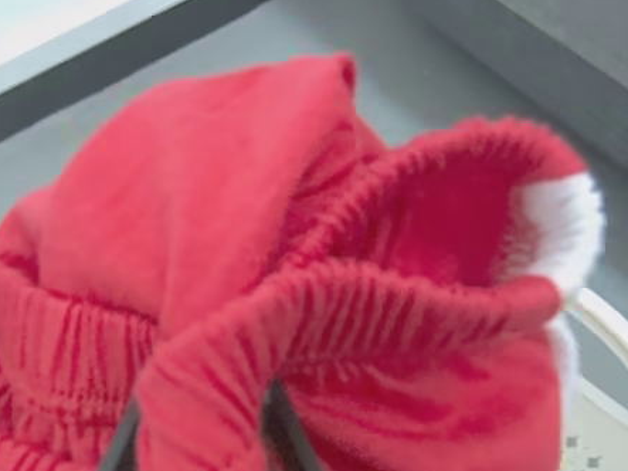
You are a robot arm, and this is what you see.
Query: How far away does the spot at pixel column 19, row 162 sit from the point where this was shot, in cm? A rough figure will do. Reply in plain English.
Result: The spot at pixel column 19, row 162 appears at a camera distance of 53 cm.
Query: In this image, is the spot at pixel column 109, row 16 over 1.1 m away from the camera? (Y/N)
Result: N
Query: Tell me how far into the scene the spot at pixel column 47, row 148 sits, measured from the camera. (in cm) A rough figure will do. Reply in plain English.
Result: Relative to the camera, the spot at pixel column 47, row 148 sits at a depth of 54 cm.
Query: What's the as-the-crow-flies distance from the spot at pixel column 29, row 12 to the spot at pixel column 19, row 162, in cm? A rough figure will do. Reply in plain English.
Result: The estimated distance from the spot at pixel column 19, row 162 to the spot at pixel column 29, row 12 is 11 cm.
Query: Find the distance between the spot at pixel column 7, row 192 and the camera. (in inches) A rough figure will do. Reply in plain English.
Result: In this image, the depth of the spot at pixel column 7, row 192 is roughly 20 in.
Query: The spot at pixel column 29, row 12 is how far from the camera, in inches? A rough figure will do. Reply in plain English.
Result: Seen from the camera, the spot at pixel column 29, row 12 lies at a depth of 19 in.
